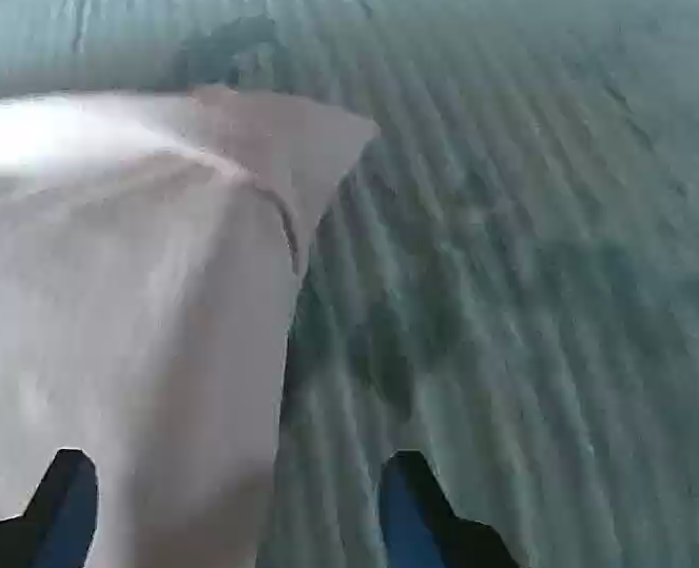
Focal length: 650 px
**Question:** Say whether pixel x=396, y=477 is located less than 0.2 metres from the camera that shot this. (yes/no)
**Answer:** yes

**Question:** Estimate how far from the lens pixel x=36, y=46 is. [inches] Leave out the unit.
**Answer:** 9.6

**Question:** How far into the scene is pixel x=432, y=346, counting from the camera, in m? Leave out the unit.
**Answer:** 0.152

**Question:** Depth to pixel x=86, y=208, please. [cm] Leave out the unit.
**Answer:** 16.7

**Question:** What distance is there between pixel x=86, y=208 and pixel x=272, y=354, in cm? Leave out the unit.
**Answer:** 6.9

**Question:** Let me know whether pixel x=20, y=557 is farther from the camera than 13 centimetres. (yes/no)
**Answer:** no

